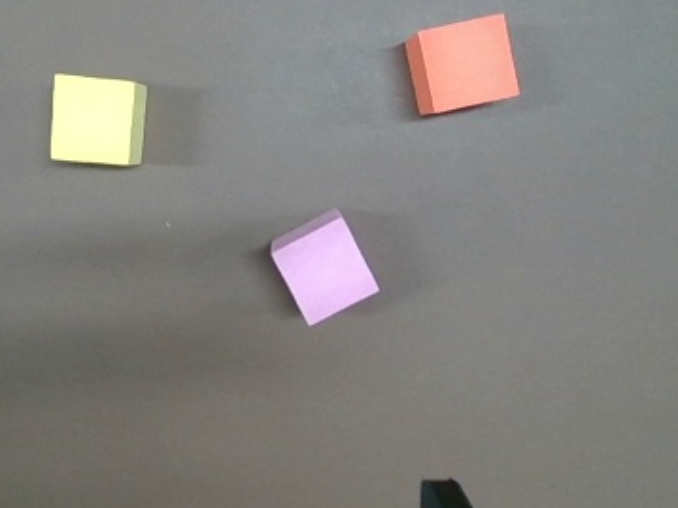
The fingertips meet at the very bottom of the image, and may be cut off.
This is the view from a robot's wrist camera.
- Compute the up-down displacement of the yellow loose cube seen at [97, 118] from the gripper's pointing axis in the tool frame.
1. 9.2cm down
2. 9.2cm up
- 2. 9.2cm up
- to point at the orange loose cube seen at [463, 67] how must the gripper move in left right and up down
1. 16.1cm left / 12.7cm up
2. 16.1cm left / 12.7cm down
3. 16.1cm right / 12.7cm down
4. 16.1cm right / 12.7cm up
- 4. 16.1cm right / 12.7cm up
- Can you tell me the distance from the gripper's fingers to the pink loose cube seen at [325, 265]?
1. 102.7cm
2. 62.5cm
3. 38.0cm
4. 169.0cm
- 3. 38.0cm
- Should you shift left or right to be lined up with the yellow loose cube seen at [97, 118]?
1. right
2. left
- 2. left
